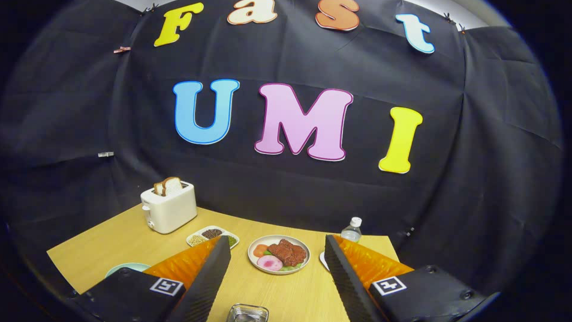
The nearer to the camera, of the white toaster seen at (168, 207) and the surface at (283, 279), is the surface at (283, 279).
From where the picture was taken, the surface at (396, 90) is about 23.2 in away.
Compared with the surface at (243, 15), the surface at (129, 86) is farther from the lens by 5.8 in.
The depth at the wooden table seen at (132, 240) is 18.9 in.
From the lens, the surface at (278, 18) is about 22.0 in away.
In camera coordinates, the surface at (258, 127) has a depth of 27.4 in.
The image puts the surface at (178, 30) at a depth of 23.8 in.
